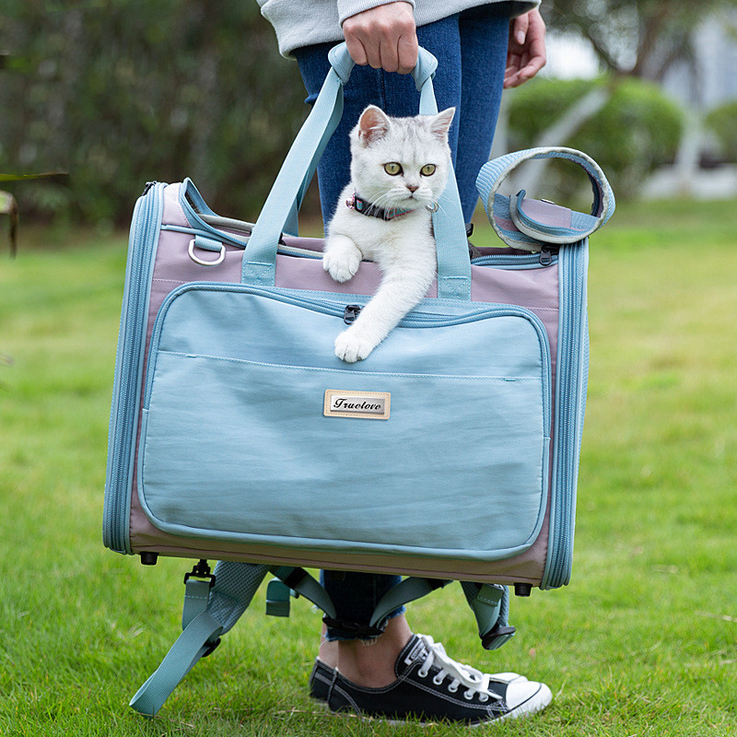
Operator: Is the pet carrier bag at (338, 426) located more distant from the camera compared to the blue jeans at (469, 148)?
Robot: no
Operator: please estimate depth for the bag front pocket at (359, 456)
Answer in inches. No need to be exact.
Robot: That's 51 in.
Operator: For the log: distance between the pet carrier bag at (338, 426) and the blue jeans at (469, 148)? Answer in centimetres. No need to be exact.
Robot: That's roughly 44 cm.
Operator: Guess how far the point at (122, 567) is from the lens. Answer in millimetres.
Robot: The point at (122, 567) sits about 1937 mm away.
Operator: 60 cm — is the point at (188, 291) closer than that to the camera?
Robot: no
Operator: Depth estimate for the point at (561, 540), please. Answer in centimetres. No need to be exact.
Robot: Roughly 133 cm from the viewpoint.
